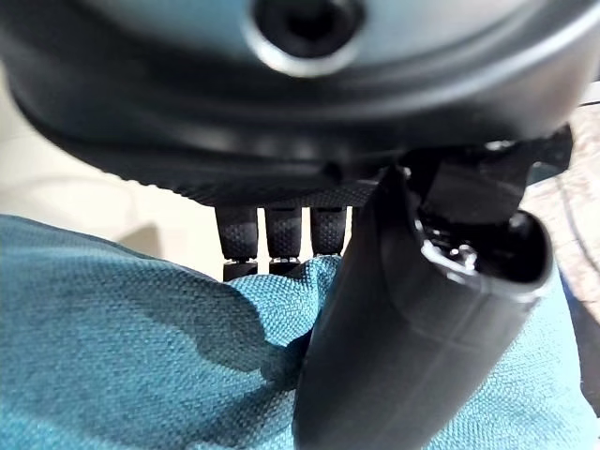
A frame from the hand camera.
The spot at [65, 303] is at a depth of 8.7 centimetres.
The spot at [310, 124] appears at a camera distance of 6.5 centimetres.
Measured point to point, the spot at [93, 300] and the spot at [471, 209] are 11.0 centimetres apart.
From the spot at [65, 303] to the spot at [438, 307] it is 10.6 centimetres.
